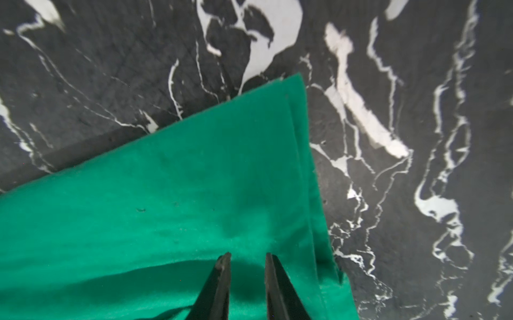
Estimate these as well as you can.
Left or right of the gripper: the green cloth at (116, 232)?
Answer: Left.
